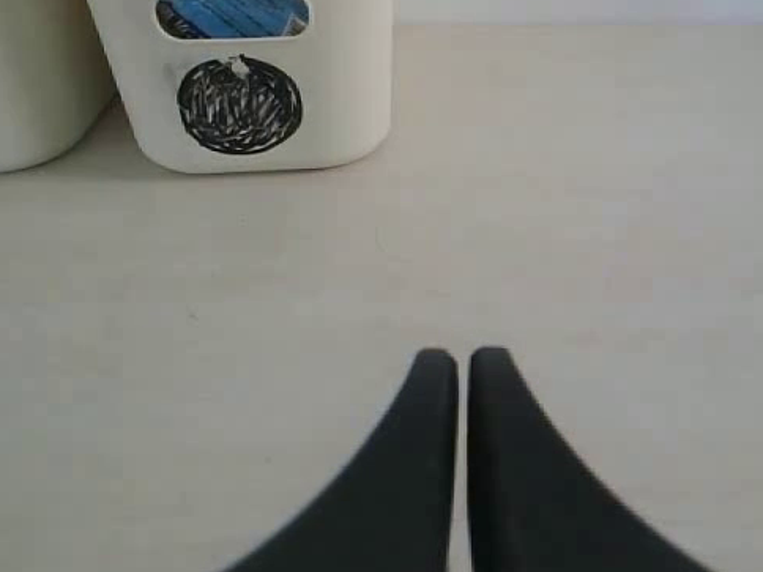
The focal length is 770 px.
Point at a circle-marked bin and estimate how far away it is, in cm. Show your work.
Location: (320, 84)
Endpoints: (92, 11), (391, 11)
Size in pixels = 391 - 92 = 299 px
Actual size ≈ 15.7 cm
Depth = focal length · actual size / size in pixels = 770 · 15.7 / 299 = 40.4 cm
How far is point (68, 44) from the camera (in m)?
0.465
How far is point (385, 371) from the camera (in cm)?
34.8
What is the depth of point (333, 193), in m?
0.460
